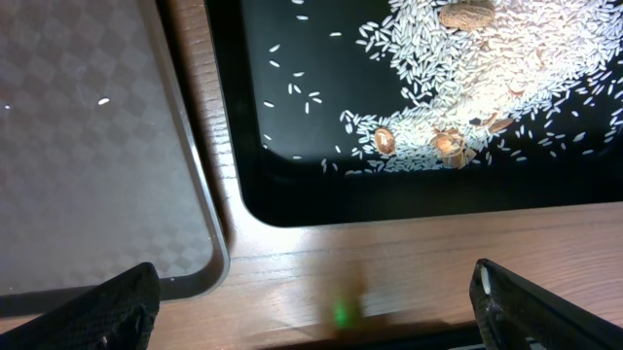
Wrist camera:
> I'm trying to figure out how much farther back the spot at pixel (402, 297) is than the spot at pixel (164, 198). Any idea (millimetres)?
It's 74 millimeters farther away.
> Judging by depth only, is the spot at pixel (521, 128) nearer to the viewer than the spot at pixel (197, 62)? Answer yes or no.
No
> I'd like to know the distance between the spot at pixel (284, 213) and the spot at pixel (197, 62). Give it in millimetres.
Straight line: 105 millimeters.
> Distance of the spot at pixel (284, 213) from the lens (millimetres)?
The depth is 201 millimeters.
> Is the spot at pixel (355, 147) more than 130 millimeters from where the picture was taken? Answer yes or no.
Yes
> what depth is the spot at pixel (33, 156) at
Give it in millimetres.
About 205 millimeters.
